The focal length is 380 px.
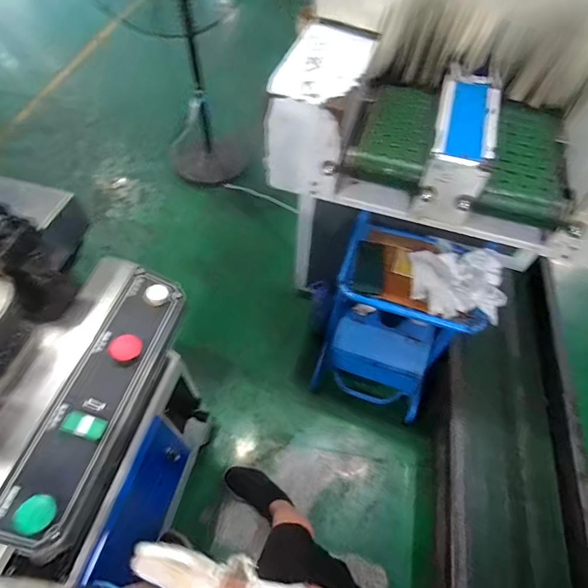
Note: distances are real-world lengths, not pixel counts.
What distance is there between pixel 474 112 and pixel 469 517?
1089 millimetres

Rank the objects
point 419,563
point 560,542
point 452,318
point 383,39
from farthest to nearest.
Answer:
1. point 419,563
2. point 560,542
3. point 452,318
4. point 383,39

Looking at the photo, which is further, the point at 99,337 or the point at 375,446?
the point at 375,446

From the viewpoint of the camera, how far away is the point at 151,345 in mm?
630

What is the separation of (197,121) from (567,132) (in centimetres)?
165.8

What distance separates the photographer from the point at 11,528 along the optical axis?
0.469 meters

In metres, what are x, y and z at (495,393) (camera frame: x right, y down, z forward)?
(0.690, 0.342, 1.315)

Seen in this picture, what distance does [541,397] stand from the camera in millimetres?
1257

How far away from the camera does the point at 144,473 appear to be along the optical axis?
78.9cm

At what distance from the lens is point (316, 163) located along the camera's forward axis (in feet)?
2.452

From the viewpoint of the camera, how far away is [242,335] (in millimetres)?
1562

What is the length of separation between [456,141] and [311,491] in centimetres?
111.8

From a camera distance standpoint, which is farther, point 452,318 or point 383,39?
point 452,318

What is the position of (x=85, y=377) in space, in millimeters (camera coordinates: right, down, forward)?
(-309, 123, 568)

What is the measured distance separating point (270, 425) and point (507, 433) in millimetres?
787

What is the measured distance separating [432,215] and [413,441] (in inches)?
36.84

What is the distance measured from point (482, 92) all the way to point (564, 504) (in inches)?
44.55

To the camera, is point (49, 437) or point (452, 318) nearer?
point (49, 437)

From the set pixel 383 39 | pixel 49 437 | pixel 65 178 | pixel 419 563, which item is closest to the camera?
pixel 49 437

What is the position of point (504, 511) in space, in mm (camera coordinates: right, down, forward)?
(608, 628, 1106)

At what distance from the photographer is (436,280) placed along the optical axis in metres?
0.968

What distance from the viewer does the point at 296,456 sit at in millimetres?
1328

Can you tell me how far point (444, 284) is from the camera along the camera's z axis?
3.143 ft
